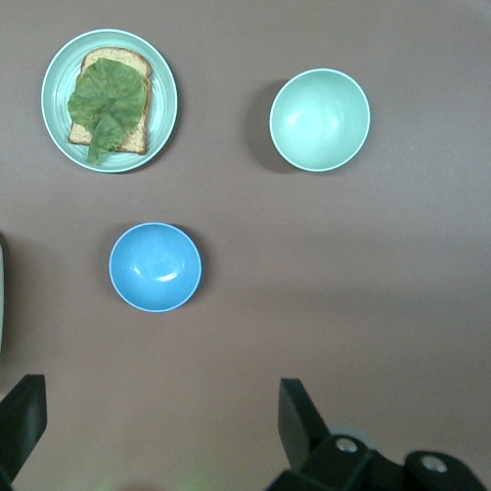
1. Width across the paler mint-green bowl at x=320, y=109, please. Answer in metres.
I'd say 0.133 metres.
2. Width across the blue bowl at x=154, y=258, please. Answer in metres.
I'd say 0.136 metres.
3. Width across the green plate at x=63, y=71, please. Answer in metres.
I'd say 0.200 metres.
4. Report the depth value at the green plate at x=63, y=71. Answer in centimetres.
58.0 centimetres.
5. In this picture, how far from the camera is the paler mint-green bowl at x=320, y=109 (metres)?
Depth: 0.573 metres.
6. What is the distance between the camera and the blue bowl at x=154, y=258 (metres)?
0.628 metres from the camera.
